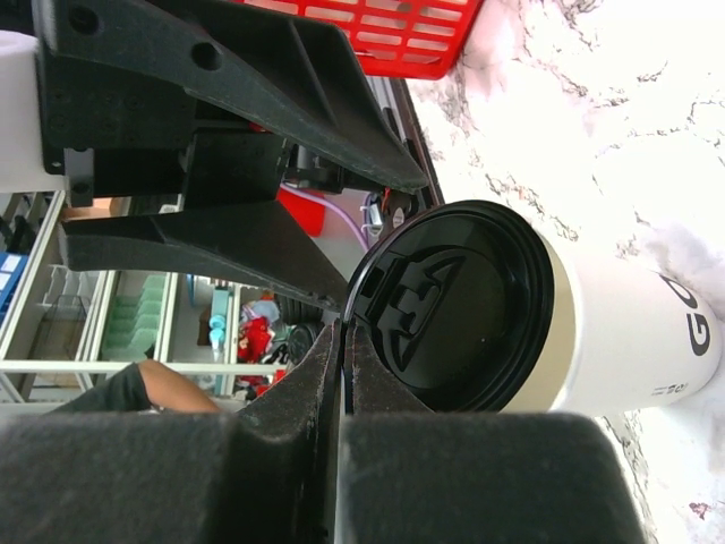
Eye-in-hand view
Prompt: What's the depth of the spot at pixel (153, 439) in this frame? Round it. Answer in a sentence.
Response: Relative to the camera, the spot at pixel (153, 439) sits at a depth of 3 cm.

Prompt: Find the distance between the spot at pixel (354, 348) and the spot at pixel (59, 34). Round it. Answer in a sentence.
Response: distance from the spot at pixel (354, 348) to the spot at pixel (59, 34) is roughly 12 cm

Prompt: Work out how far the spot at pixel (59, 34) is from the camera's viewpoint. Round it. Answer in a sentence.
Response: The distance between the camera and the spot at pixel (59, 34) comes out to 12 cm.

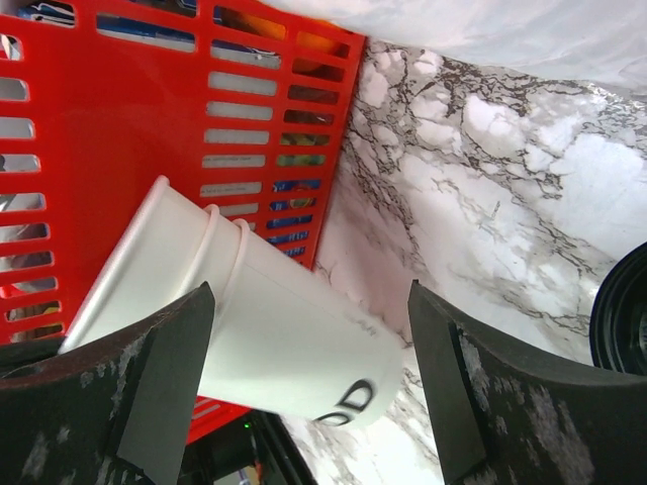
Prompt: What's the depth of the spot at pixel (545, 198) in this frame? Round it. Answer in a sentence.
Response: Relative to the camera, the spot at pixel (545, 198) sits at a depth of 18 cm.

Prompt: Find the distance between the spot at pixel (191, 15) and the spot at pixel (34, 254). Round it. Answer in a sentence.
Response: distance from the spot at pixel (191, 15) to the spot at pixel (34, 254) is roughly 14 cm

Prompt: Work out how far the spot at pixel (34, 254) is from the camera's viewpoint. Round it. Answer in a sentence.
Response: The distance between the camera and the spot at pixel (34, 254) comes out to 20 cm.

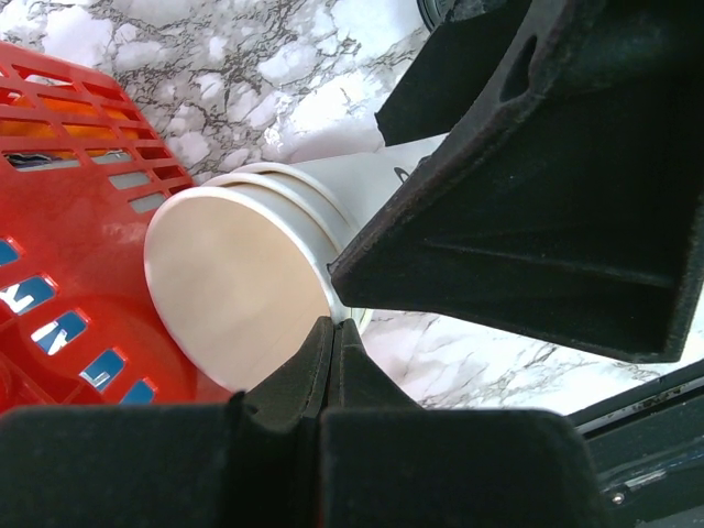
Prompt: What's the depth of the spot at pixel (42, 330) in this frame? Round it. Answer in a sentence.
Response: Relative to the camera, the spot at pixel (42, 330) sits at a depth of 13 cm.

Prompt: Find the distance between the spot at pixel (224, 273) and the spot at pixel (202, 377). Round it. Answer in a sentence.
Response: distance from the spot at pixel (224, 273) to the spot at pixel (202, 377) is roughly 5 cm

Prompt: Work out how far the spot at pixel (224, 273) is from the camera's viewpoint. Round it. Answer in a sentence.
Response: The distance between the camera and the spot at pixel (224, 273) comes out to 19 cm.

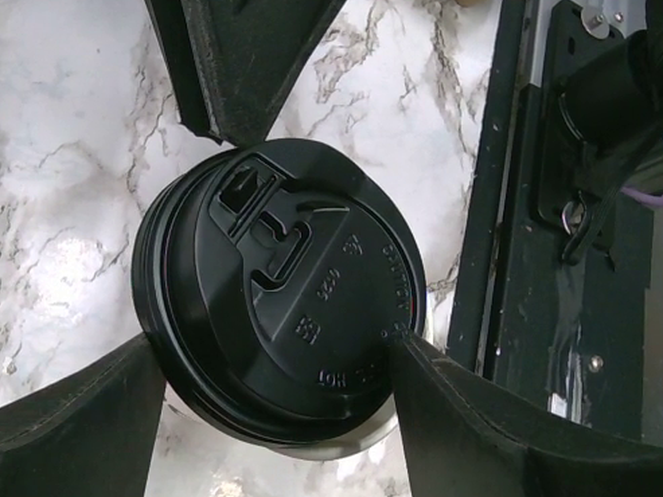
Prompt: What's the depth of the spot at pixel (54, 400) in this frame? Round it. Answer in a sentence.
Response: Relative to the camera, the spot at pixel (54, 400) sits at a depth of 9 cm.

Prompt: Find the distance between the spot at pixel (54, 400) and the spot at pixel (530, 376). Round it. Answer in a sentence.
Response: distance from the spot at pixel (54, 400) to the spot at pixel (530, 376) is roughly 31 cm

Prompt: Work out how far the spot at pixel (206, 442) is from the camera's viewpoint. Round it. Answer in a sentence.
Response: The distance between the camera and the spot at pixel (206, 442) comes out to 24 cm.

